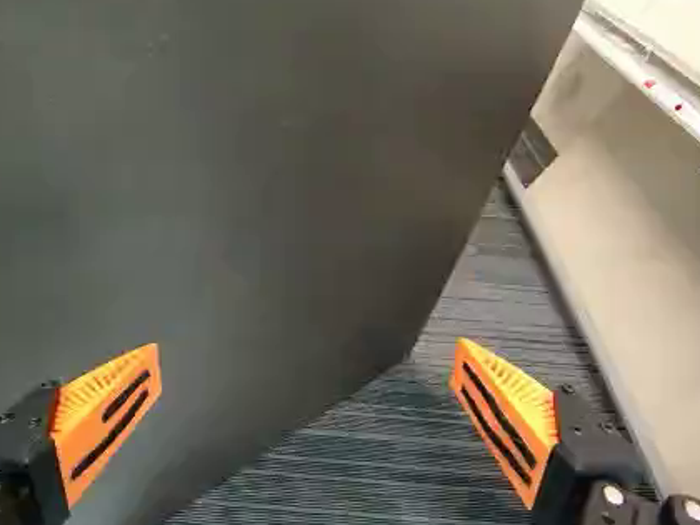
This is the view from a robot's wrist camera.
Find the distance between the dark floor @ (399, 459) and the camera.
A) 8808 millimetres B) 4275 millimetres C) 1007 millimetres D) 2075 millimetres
C)
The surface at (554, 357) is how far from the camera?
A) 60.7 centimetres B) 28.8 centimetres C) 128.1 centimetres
C)
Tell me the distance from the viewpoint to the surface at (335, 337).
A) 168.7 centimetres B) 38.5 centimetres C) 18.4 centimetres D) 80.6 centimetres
D)
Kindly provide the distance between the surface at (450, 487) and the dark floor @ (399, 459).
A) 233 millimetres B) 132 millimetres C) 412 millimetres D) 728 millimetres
B)
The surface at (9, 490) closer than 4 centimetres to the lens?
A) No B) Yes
A)
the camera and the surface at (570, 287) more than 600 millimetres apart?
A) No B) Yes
B)
